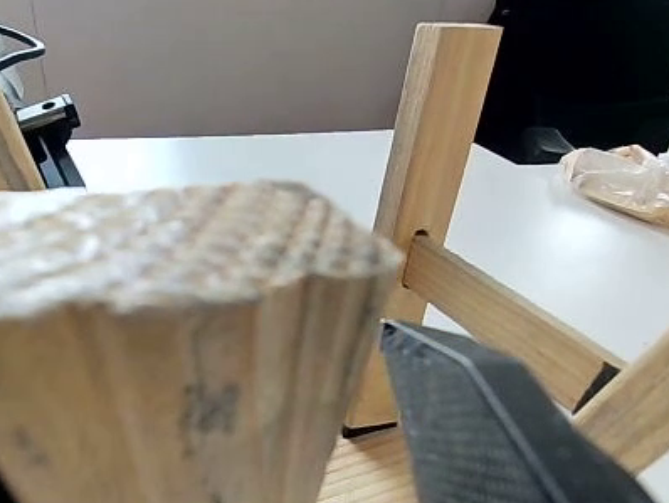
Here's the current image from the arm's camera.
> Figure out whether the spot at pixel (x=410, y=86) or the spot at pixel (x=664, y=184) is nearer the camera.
The spot at pixel (x=410, y=86)
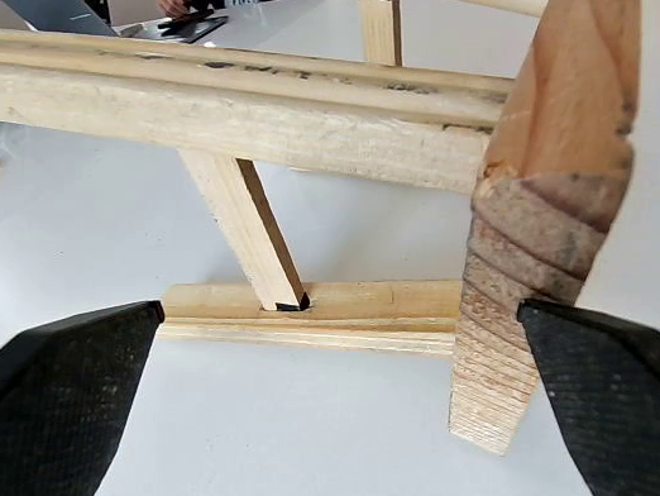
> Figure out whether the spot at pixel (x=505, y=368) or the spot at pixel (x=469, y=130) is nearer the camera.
The spot at pixel (x=469, y=130)
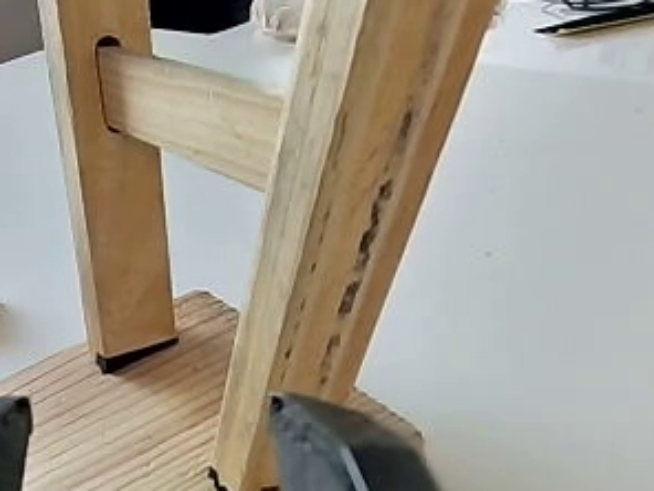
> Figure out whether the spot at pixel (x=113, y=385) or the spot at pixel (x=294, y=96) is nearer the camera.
The spot at pixel (x=294, y=96)
